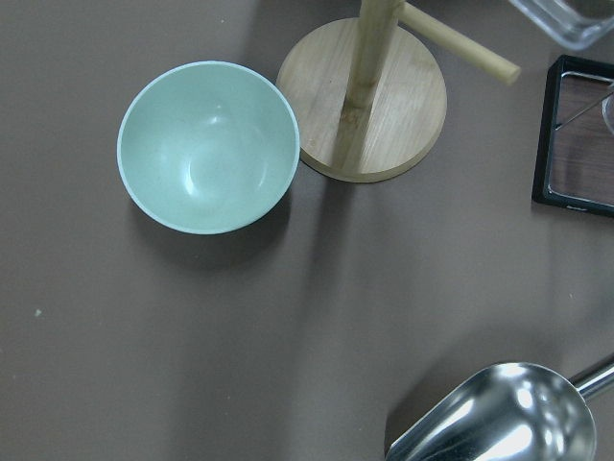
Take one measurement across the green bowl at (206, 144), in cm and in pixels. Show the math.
Actual size ~ 13.4 cm
Edge pixels: (117, 148), (298, 148)
Apparent size = 298 - 117 = 181 px
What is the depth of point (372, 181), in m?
0.38
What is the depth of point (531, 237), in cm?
37.6
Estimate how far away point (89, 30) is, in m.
0.41
